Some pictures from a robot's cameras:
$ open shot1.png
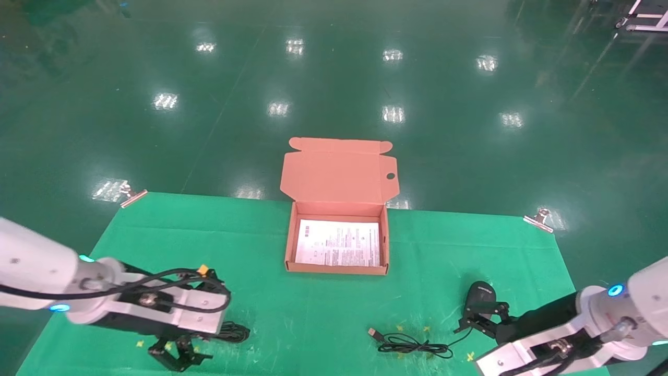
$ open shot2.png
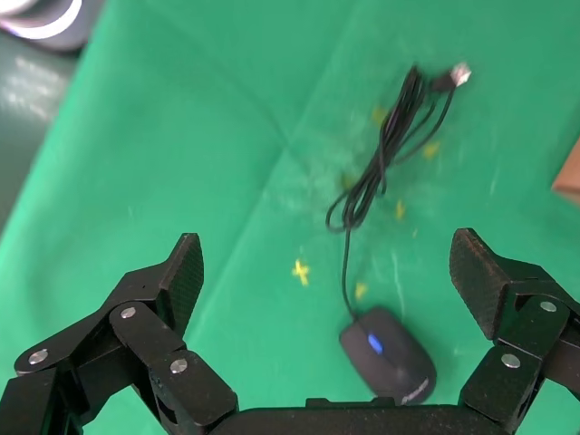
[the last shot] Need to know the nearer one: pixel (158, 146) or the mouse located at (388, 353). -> Going with pixel (158, 146).
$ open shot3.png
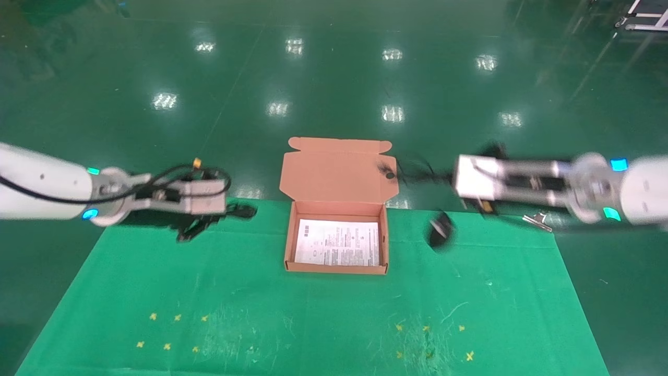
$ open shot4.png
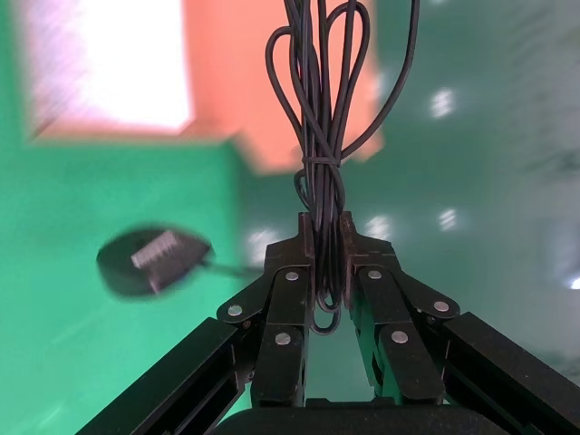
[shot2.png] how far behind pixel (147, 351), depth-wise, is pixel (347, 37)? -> By about 21.0 cm.
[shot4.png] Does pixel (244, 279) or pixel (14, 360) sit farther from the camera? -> Pixel (244, 279) is further.
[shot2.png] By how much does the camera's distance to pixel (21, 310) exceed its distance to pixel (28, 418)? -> 23.1 cm, approximately.
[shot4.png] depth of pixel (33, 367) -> 35.6 cm, roughly.
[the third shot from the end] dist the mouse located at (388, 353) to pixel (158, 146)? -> roughly 25.9 cm
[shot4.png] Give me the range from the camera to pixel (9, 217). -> Approximately 34.4 cm.
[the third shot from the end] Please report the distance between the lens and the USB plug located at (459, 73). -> Somewhere near 31.3 cm.
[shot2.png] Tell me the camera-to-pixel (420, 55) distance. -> Pixel (420, 55) sits about 30.9 cm away.
